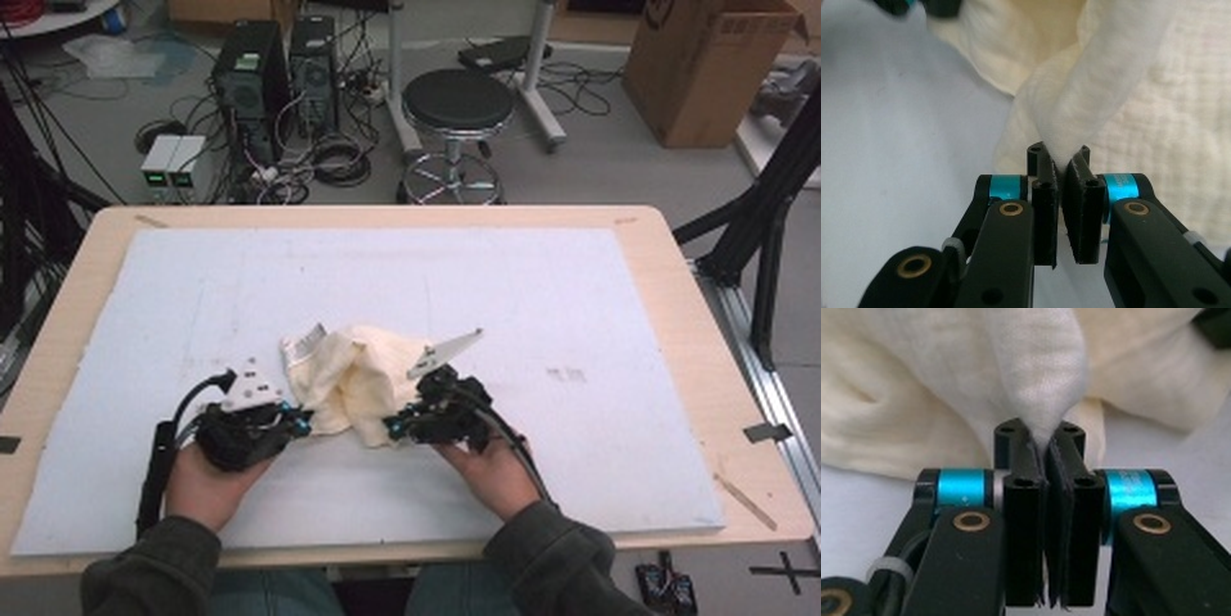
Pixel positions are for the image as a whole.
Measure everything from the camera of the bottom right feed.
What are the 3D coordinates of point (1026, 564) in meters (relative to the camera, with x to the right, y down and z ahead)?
(0.000, 0.019, 0.083)

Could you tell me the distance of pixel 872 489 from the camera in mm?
146

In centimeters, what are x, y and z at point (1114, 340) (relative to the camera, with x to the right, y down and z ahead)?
(2.8, -3.9, 13.6)

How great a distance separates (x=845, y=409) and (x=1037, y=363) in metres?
0.080

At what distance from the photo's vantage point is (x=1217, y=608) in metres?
0.056

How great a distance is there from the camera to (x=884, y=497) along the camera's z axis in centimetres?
14.5

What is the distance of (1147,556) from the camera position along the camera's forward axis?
0.066 m

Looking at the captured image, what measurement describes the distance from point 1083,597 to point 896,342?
0.317 feet

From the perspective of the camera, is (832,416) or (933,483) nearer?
(933,483)

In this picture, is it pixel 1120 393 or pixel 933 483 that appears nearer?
pixel 933 483

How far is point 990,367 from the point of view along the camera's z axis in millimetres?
120

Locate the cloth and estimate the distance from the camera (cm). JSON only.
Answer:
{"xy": [970, 317], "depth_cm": 11.6}

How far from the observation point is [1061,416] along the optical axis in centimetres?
10.9

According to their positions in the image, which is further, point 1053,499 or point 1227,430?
point 1227,430

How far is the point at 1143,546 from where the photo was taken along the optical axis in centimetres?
6.9

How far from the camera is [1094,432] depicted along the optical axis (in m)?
0.148
